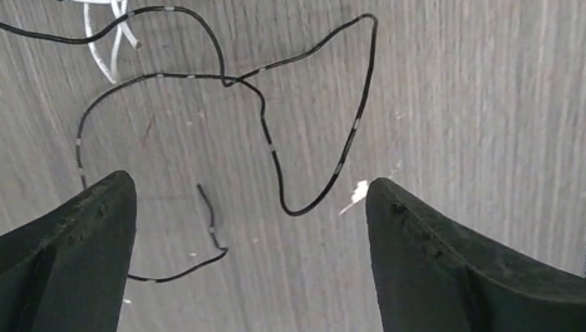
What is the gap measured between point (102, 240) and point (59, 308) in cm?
2.5

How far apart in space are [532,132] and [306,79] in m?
0.10

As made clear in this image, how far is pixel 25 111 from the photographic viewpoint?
0.21 metres

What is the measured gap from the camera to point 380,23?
200 mm

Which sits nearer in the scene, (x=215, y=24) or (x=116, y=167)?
(x=215, y=24)

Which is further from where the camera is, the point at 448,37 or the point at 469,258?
the point at 448,37

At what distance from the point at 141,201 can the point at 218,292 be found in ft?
0.20

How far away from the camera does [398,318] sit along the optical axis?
0.393ft

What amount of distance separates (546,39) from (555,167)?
0.06m

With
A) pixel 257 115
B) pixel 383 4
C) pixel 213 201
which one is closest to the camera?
pixel 383 4

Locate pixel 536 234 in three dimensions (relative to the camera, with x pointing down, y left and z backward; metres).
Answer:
(0.030, -0.108, -0.252)

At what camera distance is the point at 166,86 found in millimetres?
211

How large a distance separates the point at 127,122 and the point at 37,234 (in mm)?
127

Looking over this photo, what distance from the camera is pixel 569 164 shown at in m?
0.23

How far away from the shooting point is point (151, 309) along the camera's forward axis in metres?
0.27

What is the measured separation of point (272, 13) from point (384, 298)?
113 mm

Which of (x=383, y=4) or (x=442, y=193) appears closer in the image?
(x=383, y=4)

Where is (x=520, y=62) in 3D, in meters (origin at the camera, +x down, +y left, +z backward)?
(-0.040, -0.086, -0.210)

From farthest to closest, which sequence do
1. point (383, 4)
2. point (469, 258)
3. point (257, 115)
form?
1. point (257, 115)
2. point (383, 4)
3. point (469, 258)

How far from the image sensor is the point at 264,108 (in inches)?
8.54

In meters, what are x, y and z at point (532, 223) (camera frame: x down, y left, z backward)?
(0.025, -0.105, -0.249)

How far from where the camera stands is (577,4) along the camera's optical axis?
199 mm

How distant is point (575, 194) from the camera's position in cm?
24.2
